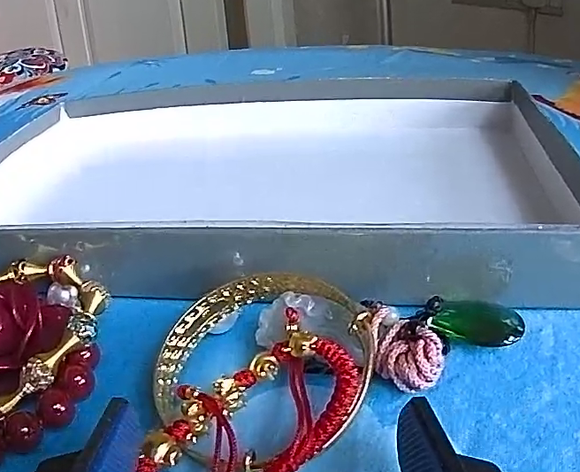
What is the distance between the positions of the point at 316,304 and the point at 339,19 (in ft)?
2.675

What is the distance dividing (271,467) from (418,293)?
8.6cm

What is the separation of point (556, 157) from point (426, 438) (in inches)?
6.97

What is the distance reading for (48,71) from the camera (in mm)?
807

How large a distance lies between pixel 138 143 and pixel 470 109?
0.662 ft

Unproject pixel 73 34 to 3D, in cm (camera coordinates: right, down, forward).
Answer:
(-44.8, -43.2, 103.3)

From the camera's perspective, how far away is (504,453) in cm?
12.5

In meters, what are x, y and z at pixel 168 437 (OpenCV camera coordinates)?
(-0.030, 0.050, 0.128)

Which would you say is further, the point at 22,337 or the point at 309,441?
the point at 22,337

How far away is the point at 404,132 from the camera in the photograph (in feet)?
1.008

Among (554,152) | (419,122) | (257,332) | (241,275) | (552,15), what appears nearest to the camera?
(257,332)

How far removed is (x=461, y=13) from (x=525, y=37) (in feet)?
0.357

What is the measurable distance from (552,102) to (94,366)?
362 millimetres

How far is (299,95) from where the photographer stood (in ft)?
1.057

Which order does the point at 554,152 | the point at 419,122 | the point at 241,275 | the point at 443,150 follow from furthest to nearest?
the point at 419,122, the point at 443,150, the point at 554,152, the point at 241,275

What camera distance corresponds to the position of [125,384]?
0.159 meters

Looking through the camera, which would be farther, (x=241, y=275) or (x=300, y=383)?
(x=241, y=275)

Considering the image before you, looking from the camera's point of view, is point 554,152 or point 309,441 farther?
point 554,152

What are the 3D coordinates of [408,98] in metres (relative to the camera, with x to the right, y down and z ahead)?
(0.071, -0.082, 0.313)

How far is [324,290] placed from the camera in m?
0.159

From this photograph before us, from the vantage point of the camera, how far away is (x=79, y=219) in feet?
0.830

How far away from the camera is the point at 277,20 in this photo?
85.1 cm

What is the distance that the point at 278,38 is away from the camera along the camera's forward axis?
0.867m
